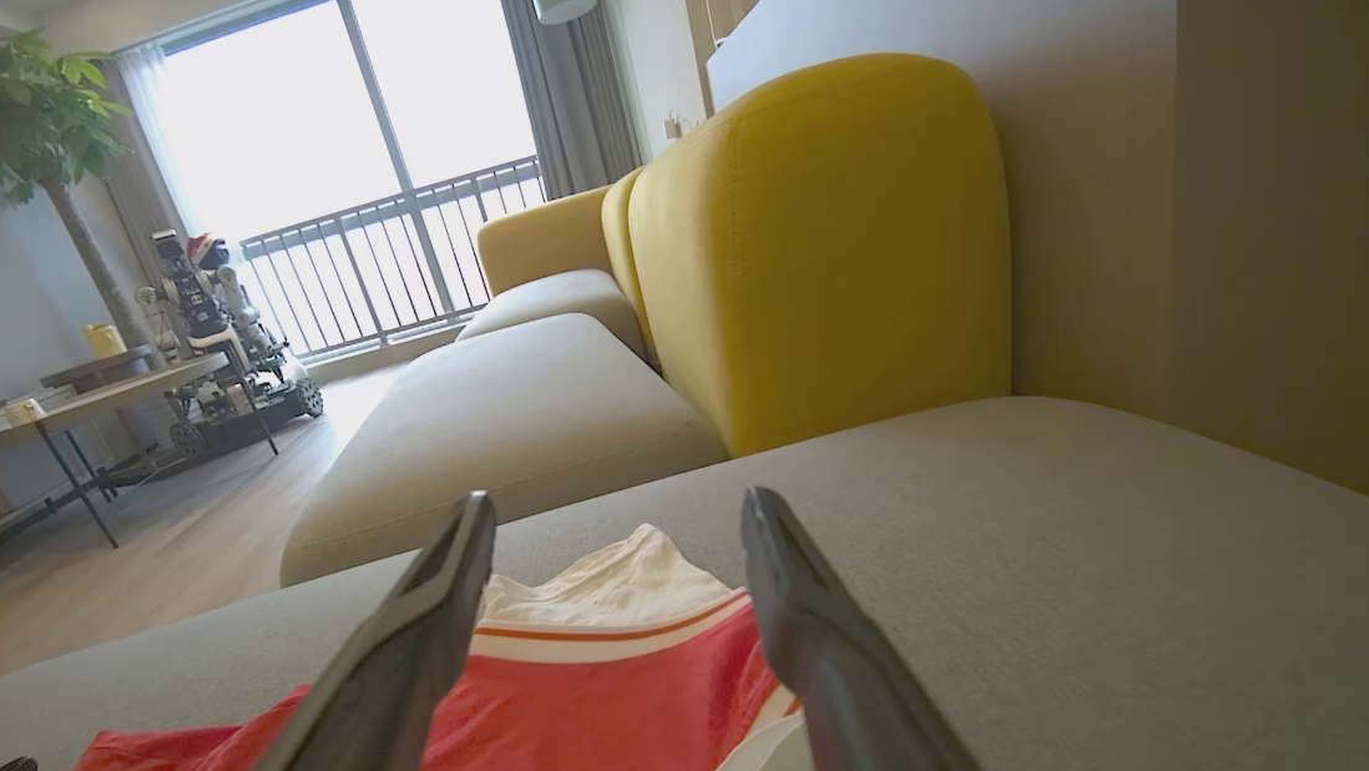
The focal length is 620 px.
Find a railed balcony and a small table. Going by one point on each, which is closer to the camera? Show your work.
Railed balcony: at (395, 257), depth ≈ 342.8 cm
Small table: at (112, 393), depth ≈ 195.0 cm
Compare the depths: 195.0 < 342.8
Answer: small table
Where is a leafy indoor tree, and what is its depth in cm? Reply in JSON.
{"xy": [20, 120], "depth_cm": 226.8}
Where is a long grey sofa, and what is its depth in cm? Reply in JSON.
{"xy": [1056, 555], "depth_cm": 31.2}
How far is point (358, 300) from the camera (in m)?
3.494
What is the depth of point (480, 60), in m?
3.149
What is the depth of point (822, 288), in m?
0.627
